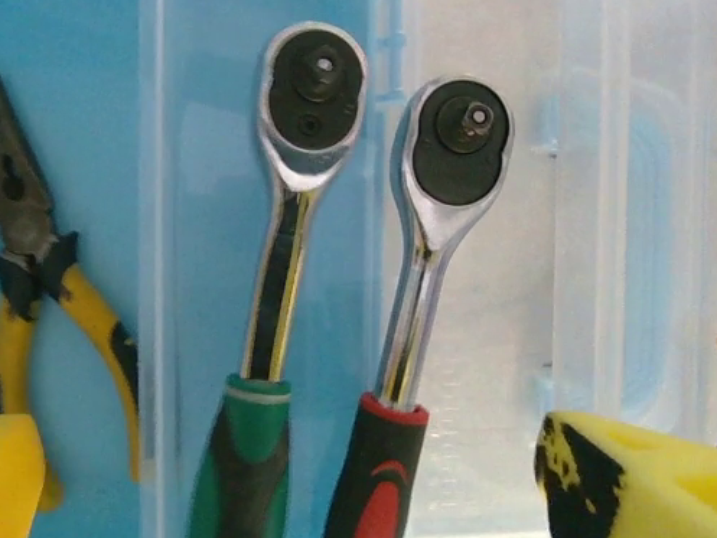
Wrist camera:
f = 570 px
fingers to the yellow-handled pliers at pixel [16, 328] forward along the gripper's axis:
9.9 cm
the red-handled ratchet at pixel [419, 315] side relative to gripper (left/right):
right
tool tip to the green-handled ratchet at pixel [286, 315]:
4.9 cm
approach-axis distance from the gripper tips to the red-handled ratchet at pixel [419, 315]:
5.0 cm
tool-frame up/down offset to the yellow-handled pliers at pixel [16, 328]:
down: 4.9 cm
